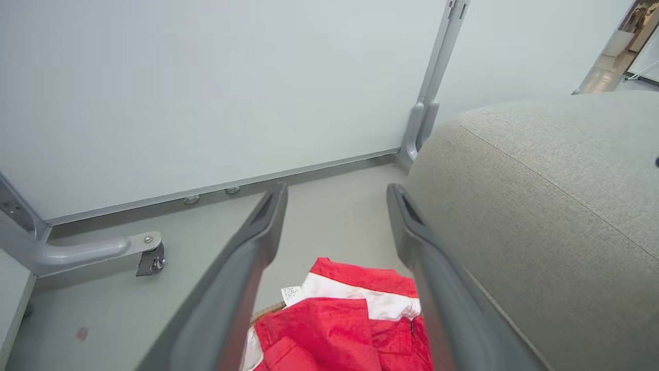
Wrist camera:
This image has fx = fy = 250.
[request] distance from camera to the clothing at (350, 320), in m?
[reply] 0.311 metres
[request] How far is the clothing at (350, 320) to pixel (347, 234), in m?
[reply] 0.344 metres
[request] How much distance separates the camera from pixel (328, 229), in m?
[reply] 0.661 metres
